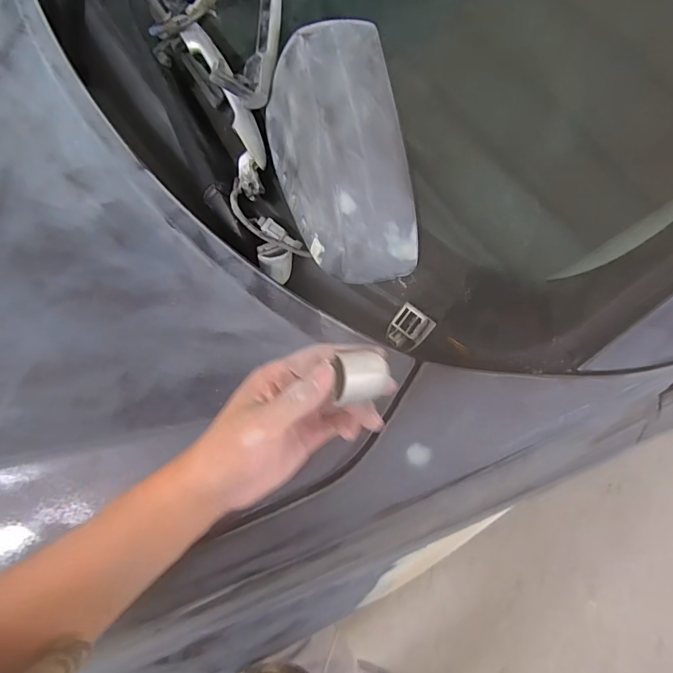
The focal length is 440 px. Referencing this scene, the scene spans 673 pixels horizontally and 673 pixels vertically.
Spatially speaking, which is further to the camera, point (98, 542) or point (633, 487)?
point (633, 487)

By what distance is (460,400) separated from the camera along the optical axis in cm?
37.4

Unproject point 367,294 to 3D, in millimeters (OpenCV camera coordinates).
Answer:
(31, -42, 443)

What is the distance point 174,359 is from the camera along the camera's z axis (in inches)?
15.73

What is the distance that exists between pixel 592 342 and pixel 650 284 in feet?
0.21

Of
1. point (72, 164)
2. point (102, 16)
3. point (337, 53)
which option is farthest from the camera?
point (102, 16)

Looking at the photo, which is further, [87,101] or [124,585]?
[87,101]

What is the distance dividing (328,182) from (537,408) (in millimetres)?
267

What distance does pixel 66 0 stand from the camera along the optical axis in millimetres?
583

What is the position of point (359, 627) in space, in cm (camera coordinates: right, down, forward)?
(6.3, 79.9, 121.7)

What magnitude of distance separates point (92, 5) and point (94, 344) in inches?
19.66

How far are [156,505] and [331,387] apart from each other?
0.491ft

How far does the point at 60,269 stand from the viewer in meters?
0.44

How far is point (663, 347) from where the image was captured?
37.7 cm

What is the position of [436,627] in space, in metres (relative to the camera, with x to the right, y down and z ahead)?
(0.283, 0.819, 1.248)

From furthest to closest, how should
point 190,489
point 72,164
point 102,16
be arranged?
point 102,16, point 72,164, point 190,489

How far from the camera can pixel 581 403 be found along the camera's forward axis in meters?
0.39

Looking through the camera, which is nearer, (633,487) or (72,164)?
(72,164)

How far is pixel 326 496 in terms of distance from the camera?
0.37m

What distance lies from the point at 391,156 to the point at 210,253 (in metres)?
0.19

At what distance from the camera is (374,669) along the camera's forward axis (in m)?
1.21

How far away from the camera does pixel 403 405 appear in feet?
1.23

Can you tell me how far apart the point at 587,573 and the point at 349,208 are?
4.543 feet
